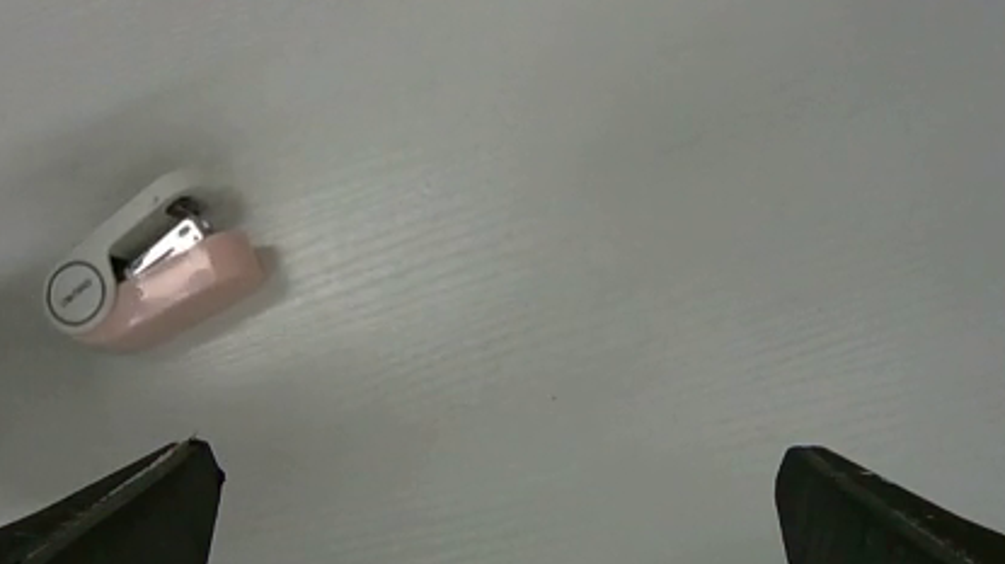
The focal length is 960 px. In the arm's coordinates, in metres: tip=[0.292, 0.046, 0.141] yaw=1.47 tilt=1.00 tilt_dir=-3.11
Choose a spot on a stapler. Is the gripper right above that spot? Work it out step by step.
Stapler: at (156, 269)
Spot straight below the gripper: (589, 464)
Offset right in the image ≈ -0.134 m
Offset up in the image ≈ 0.061 m
Image right, in the arm's axes = (cos(yaw), sin(yaw)) = (cos(1.47), sin(1.47)) = (0.101, 0.995)
Image up, in the arm's axes = (-sin(yaw), cos(yaw)) = (-0.995, 0.101)
Move = offset right × image right + offset up × image up = -0.134 × (0.101, 0.995) + 0.061 × (-0.995, 0.101) = (-0.074, -0.127) m
New position = tip + move = (0.292, 0.046) + (-0.074, -0.127) = (0.218, -0.081) m
Length of the move = √((-0.074)² + (-0.127)²) = 0.147 m
Lined up (within 0.02 m)? 0.147 ≥ 0.02, so no
